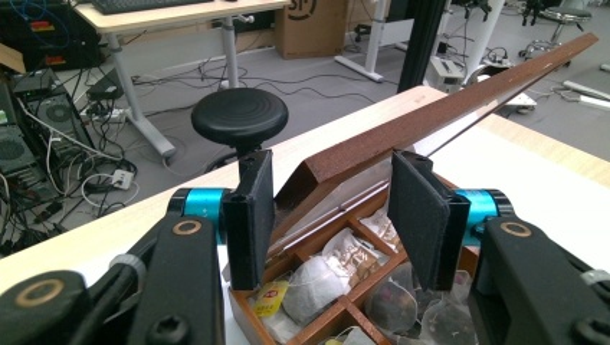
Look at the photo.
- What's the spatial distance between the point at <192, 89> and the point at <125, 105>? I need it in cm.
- About 41.9 cm
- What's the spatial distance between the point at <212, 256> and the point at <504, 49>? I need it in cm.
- About 355.7 cm
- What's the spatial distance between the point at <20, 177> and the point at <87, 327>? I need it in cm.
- About 150.8 cm
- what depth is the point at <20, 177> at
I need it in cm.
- About 115.7 cm
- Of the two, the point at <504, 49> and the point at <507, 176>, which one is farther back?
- The point at <504, 49>
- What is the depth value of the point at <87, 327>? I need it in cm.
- About 5.2 cm
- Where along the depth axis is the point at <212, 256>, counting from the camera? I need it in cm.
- About 6.2 cm
